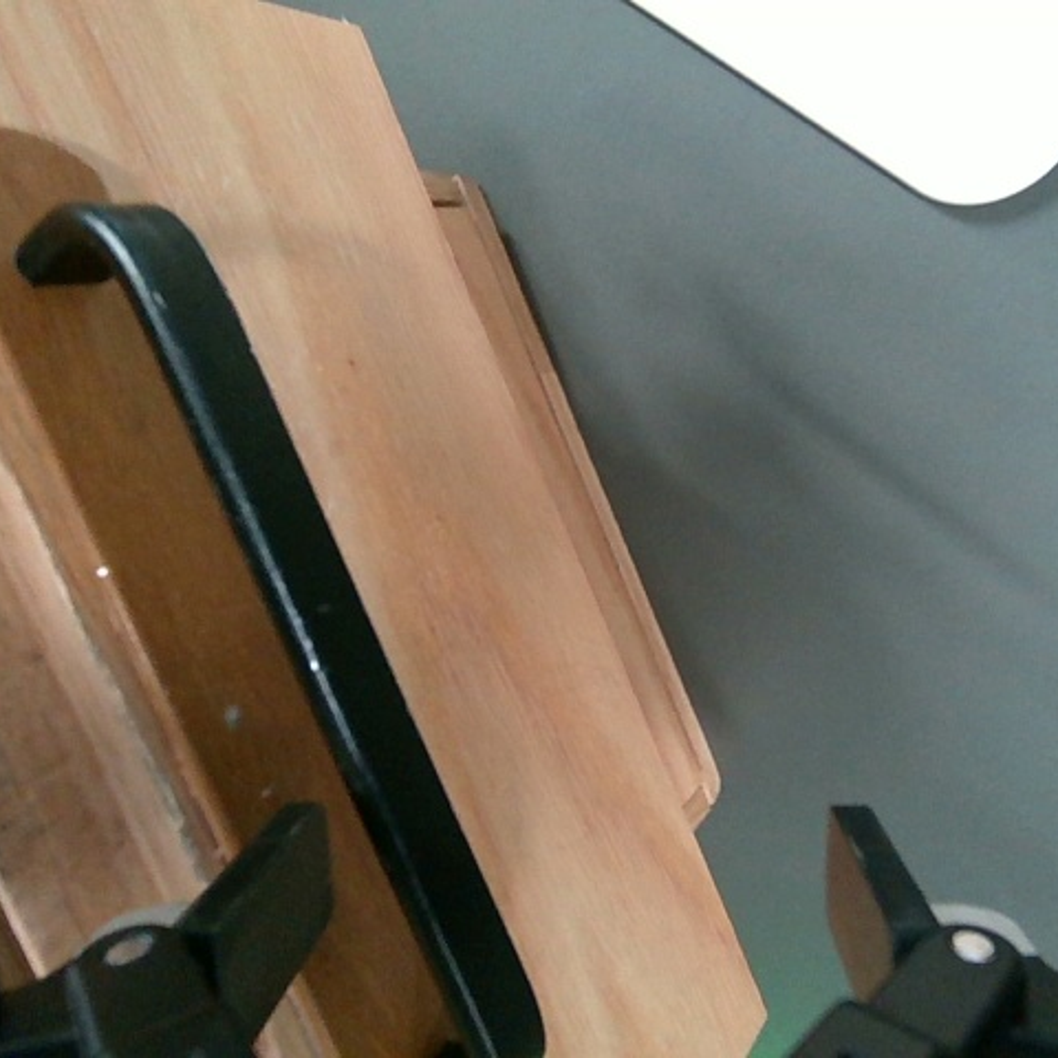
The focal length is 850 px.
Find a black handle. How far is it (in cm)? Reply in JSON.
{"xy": [84, 243], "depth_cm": 13.3}
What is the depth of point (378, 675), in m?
0.140
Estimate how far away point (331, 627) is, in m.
0.135
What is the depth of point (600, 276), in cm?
40.6
